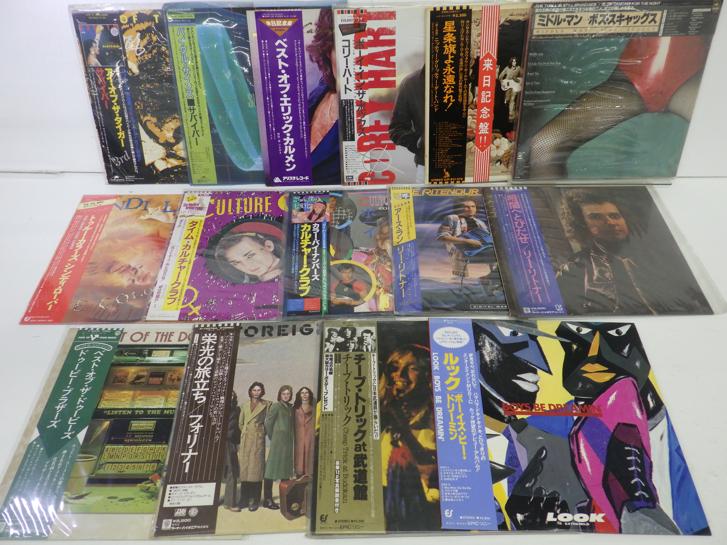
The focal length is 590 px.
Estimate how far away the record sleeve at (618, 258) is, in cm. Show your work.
Endpoints: (484, 188), (722, 306)
True size ≈ 46.2 cm
Size in the image = sqrt((722 - 484)^2 + (306 - 188)^2) = 266 px
Distance from the camera = focal length * true size / size in the image = 590 * 46.2 / 266 = 102.5 cm
